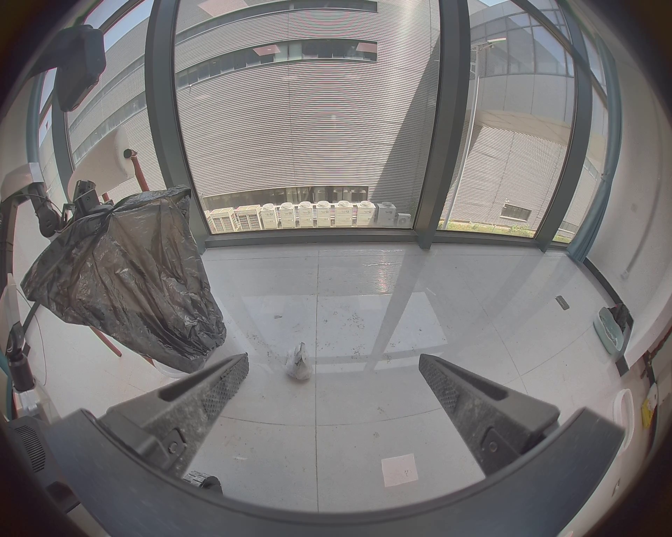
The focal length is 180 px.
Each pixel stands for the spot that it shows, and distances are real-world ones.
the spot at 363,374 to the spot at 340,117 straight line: 112.9cm
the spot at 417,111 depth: 71.7cm
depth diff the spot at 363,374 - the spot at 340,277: -34.8cm
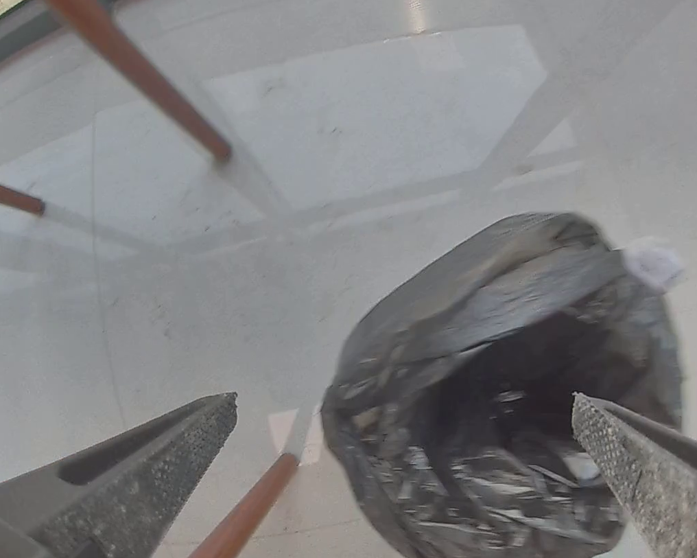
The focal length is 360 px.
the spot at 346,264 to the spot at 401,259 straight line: 7.2cm
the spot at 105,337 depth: 47.3cm
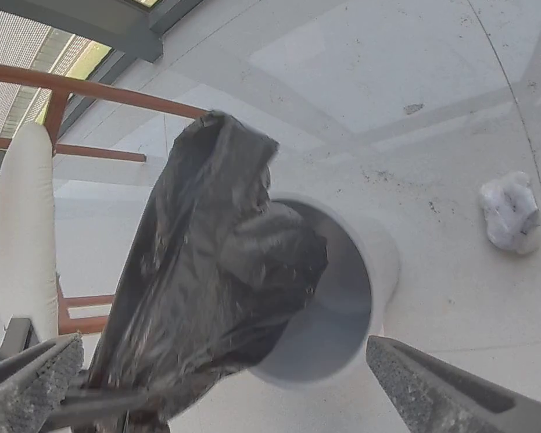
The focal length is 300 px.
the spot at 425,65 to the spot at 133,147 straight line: 86.5cm
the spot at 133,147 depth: 92.5cm
